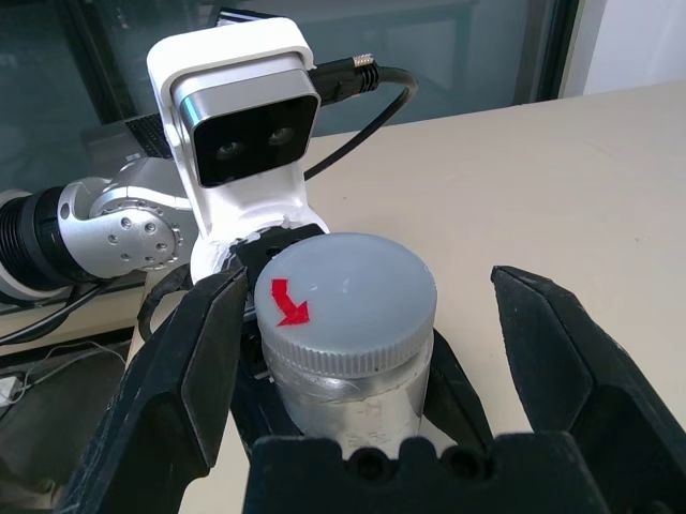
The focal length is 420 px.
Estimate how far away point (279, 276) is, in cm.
12.6
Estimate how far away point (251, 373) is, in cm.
14.5
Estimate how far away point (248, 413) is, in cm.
13.7
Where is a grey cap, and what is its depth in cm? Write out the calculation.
Location: (346, 300)
Endpoints: (255, 305), (435, 305)
Size in the image = 435 − 255 = 180 px
Real size ≈ 4.9 cm
Distance = focal length × real size ÷ size in the image = 420 × 4.9 ÷ 180 = 11.4 cm
